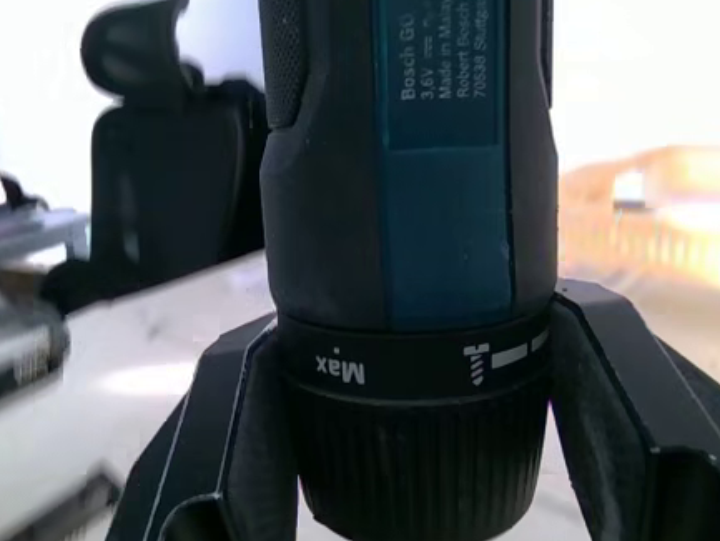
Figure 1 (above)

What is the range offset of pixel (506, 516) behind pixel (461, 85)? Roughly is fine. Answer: Around 20mm
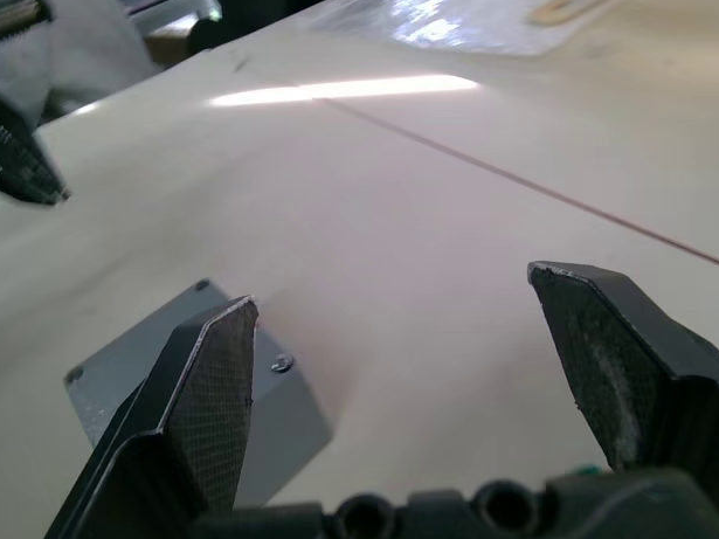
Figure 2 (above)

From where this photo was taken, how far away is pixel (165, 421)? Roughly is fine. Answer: Around 61mm
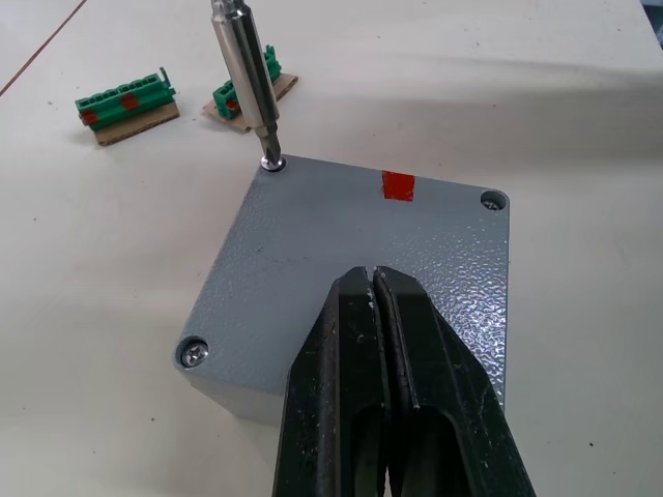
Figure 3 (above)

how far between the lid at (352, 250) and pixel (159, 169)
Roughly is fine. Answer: Around 136mm
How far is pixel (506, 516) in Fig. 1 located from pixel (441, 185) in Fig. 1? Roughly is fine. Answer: Around 47mm
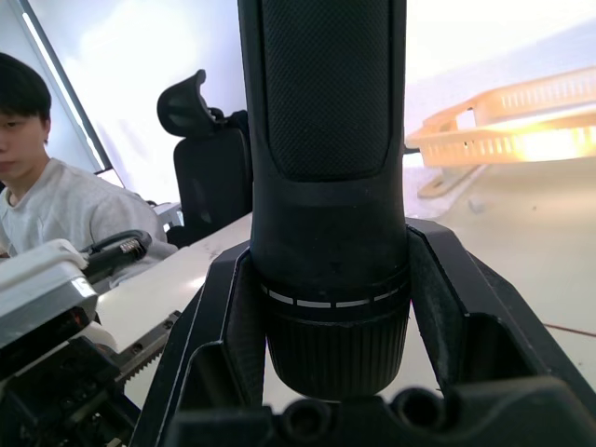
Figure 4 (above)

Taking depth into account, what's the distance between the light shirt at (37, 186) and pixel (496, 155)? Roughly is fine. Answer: Around 993mm
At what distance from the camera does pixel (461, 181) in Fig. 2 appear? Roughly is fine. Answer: Around 302mm
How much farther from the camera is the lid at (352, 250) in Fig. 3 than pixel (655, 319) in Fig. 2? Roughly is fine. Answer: 41mm
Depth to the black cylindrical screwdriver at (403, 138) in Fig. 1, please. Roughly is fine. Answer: Around 68mm
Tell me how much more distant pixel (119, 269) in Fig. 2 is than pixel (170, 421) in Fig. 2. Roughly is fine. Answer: Around 229mm
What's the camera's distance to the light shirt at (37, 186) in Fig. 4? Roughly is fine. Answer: Around 891mm
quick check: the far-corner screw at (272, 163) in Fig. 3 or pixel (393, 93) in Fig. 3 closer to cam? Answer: The far-corner screw at (272, 163) in Fig. 3
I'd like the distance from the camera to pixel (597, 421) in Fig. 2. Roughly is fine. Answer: Around 77mm
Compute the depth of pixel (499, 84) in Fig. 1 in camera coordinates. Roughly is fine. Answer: Around 68mm
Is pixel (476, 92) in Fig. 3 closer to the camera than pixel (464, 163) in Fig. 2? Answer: Yep
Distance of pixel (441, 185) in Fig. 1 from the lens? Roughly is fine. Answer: Around 69mm
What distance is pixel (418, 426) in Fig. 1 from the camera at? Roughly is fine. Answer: Around 76mm
